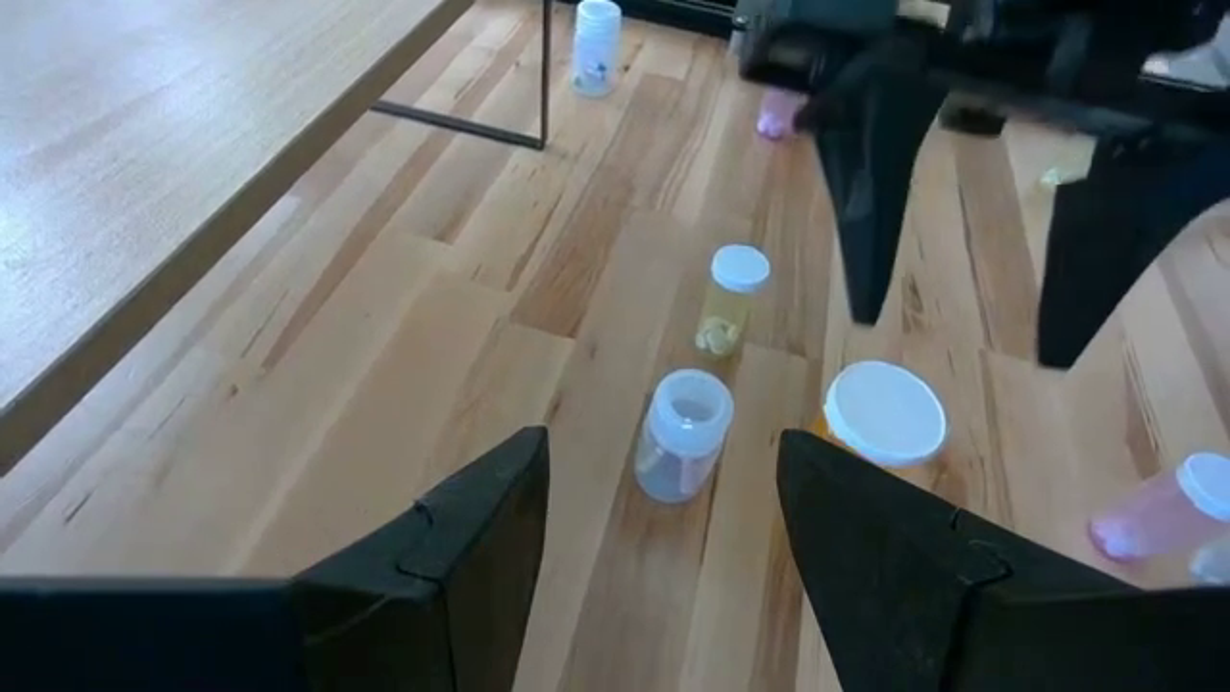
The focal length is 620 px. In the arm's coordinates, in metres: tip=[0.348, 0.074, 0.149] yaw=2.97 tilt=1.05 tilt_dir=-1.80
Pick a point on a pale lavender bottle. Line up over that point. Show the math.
Pale lavender bottle: at (683, 425)
Spot straight below the gripper: (609, 677)
Offset right in the picture ~ 0.023 m
Offset up in the picture ~ 0.076 m
Picture right, in the arm's axes = (cos(yaw), sin(yaw)) = (cos(2.97), sin(2.97)) = (-0.985, 0.171)
Picture up, in the arm's axes = (-sin(yaw), cos(yaw)) = (-0.171, -0.985)
Move = offset right * picture right + offset up * picture up = 0.023 * (-0.985, 0.171) + 0.076 * (-0.171, -0.985) = (-0.036, -0.071) m
Target = tip + move = (0.348, 0.074) + (-0.036, -0.071) = (0.312, 0.003) m
Length of the move = sqrt((-0.036)**2 + (-0.071)**2) = 0.080 m
Already lined up (within 0.02 m)? 0.080 >= 0.02, so no
